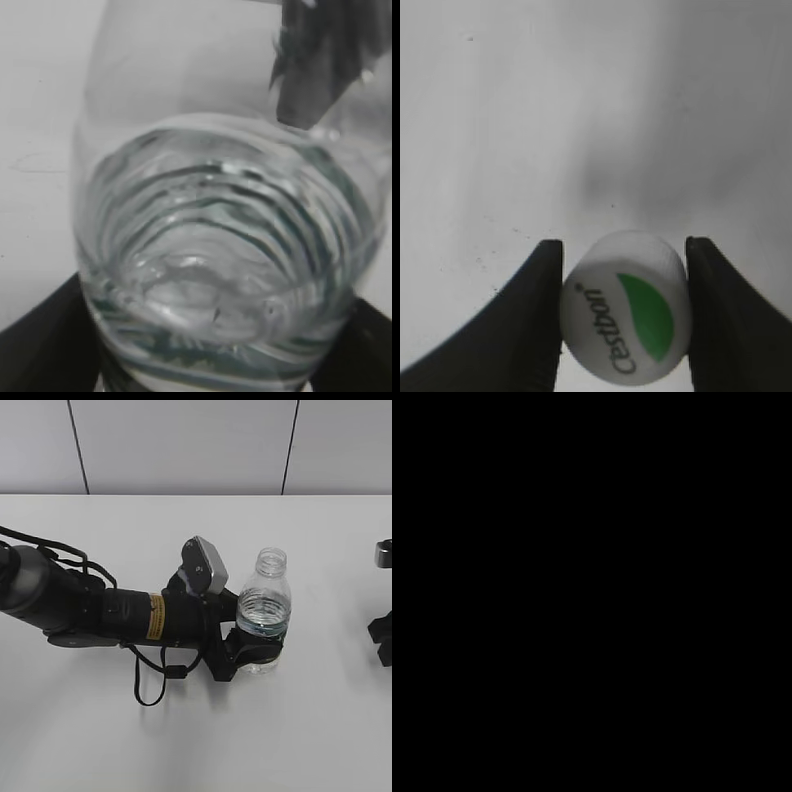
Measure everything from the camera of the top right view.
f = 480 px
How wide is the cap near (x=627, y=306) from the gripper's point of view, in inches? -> ~1.1 in
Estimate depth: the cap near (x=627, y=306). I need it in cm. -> ~9.9 cm
